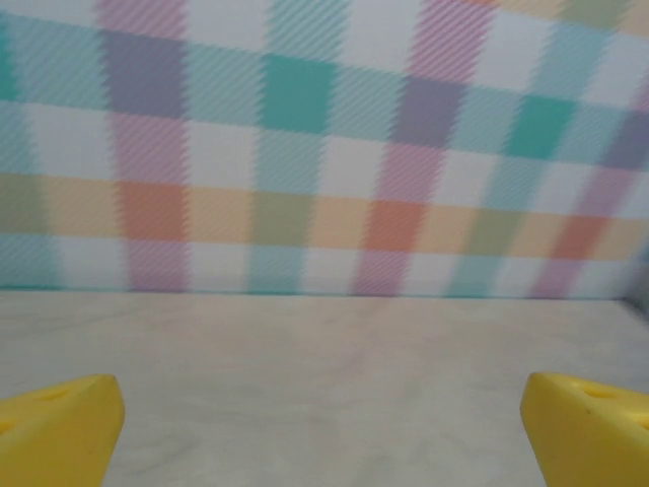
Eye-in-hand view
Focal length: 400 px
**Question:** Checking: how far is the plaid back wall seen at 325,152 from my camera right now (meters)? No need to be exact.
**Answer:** approx. 0.54m

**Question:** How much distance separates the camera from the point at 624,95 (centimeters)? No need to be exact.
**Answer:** approx. 56cm

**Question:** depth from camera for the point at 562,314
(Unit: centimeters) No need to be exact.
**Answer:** approx. 71cm

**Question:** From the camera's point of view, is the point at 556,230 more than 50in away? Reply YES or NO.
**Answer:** NO

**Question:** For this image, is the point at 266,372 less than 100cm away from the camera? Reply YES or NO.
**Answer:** YES

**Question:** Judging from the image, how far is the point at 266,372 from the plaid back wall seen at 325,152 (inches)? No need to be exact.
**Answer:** approx. 12in

